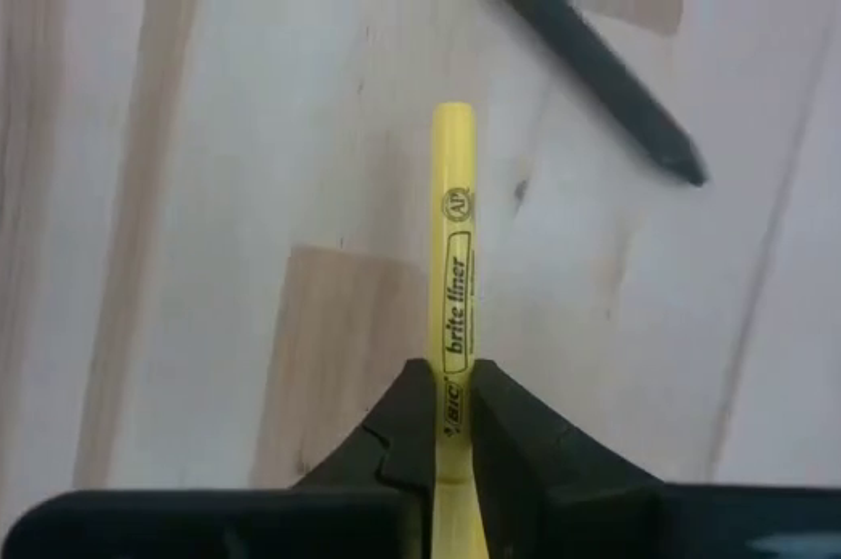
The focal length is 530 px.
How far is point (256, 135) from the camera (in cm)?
13.0
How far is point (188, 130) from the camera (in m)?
0.128
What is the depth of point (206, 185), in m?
0.130
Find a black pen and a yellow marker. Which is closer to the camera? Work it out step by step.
Black pen: at (668, 145), depth ≈ 13.5 cm
Yellow marker: at (460, 546), depth ≈ 10.0 cm
Compare the depths: 10.0 < 13.5
Closer: yellow marker
